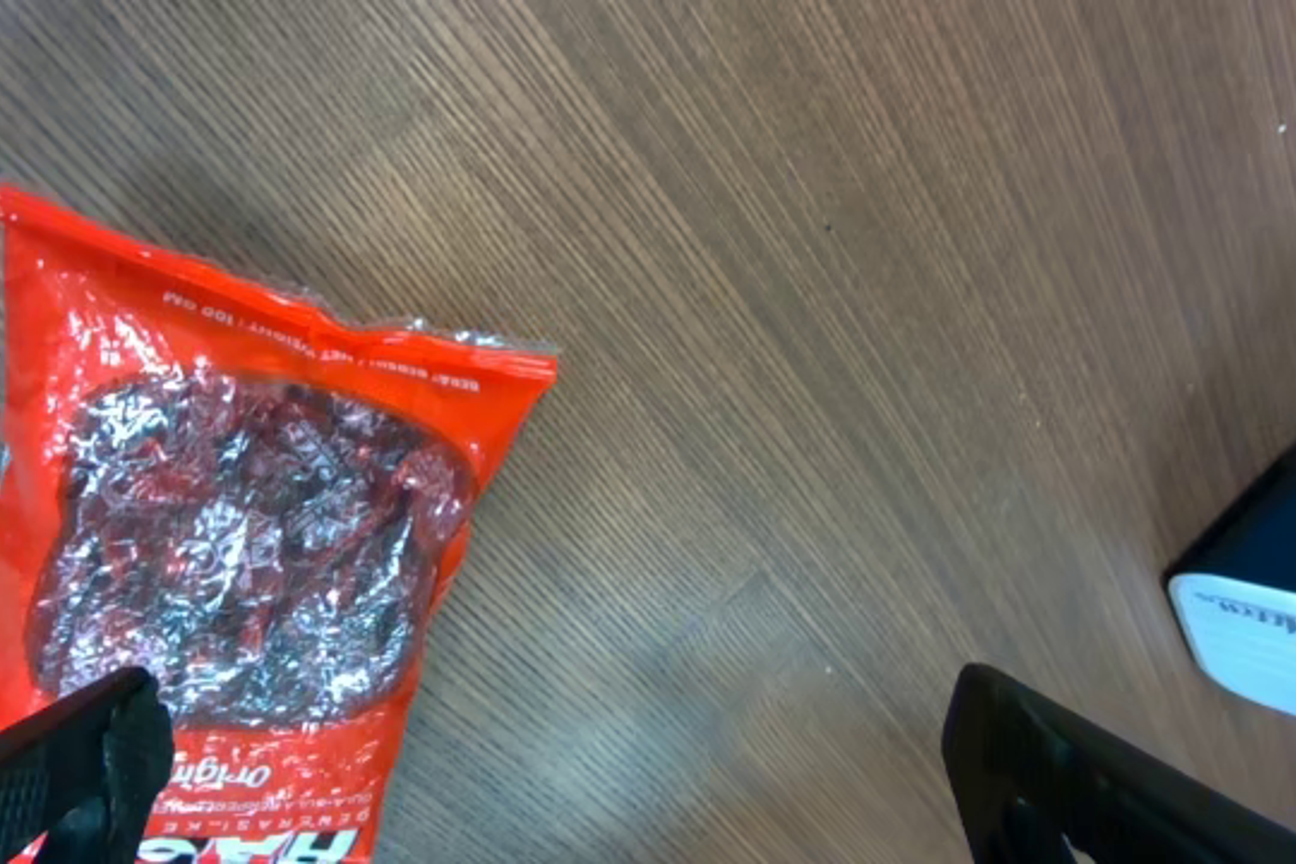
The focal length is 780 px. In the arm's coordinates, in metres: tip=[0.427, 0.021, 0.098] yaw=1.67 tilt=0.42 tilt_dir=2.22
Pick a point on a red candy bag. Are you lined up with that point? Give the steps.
Red candy bag: pixel (255, 445)
Spot straight below the gripper: (419, 502)
Error right in the image ≈ -0.033 m
Error up in the image ≈ 0.016 m
Image right, in the arm's axes = (cos(yaw), sin(yaw)) = (cos(1.67), sin(1.67)) = (-0.099, 0.995)
Image up, in the arm's axes = (-sin(yaw), cos(yaw)) = (-0.995, -0.099)
Move = error right × image right + error up × image up = -0.033 × (-0.099, 0.995) + 0.016 × (-0.995, -0.099) = (-0.013, -0.034) m
New position = tip + move = (0.427, 0.021) + (-0.013, -0.034) = (0.414, -0.013) m
Length of the move = √((-0.013)² + (-0.034)²) = 0.036 m
Lined up (within 0.02 m)? 0.036 ≥ 0.02, so no
